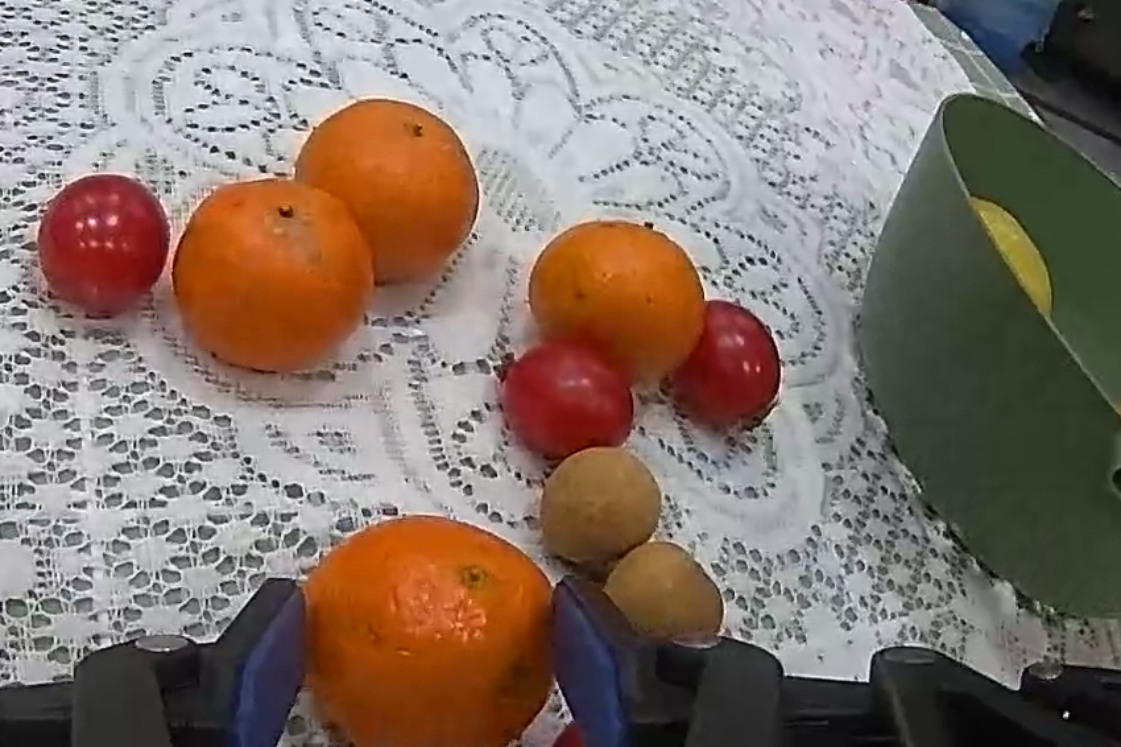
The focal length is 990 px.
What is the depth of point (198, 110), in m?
0.277
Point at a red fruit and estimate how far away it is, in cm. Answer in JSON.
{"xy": [100, 232], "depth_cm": 20.4}
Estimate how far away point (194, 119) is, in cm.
27.4
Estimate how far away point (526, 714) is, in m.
0.152
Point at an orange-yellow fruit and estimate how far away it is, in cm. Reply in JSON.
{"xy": [430, 619], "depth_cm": 14.4}
